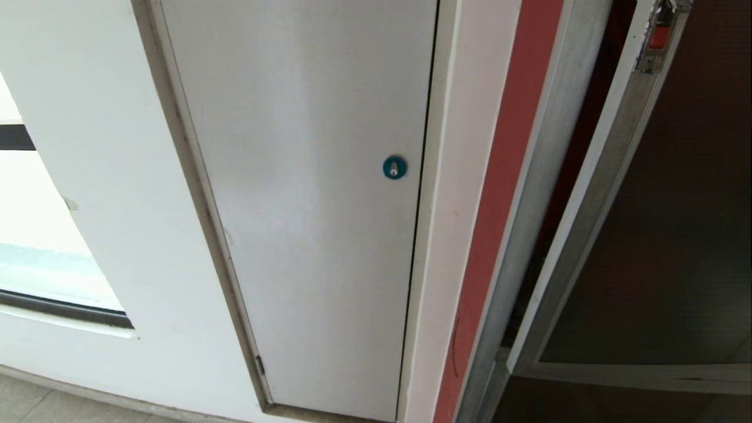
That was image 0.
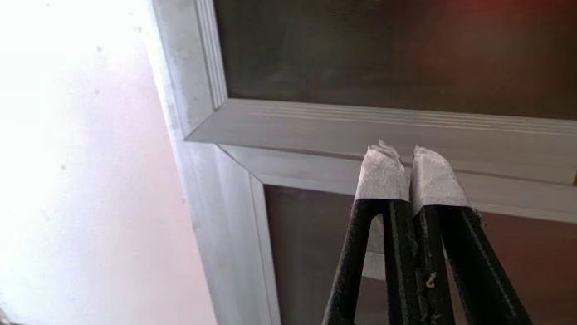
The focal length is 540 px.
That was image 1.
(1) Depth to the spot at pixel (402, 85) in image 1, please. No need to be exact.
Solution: roughly 35 cm
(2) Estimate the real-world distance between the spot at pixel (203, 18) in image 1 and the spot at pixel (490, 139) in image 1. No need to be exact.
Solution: roughly 20 cm
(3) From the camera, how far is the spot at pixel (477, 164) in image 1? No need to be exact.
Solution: roughly 36 cm
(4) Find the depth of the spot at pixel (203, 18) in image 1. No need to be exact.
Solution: roughly 36 cm
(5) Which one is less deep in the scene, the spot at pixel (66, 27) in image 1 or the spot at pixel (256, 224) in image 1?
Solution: the spot at pixel (256, 224) in image 1
